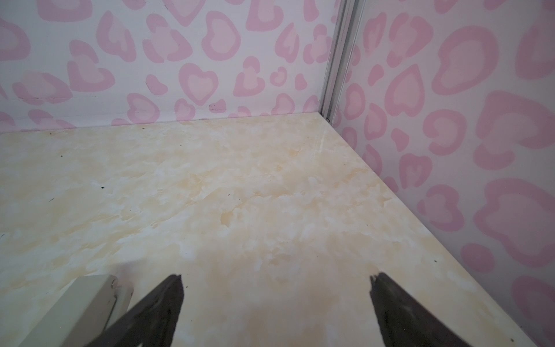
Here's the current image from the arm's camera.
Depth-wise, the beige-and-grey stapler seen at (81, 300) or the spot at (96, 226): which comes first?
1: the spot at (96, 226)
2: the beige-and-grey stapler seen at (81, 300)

2

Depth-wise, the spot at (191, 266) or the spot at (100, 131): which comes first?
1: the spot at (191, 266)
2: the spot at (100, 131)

1

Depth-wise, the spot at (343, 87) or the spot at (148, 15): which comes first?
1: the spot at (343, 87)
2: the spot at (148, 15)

2

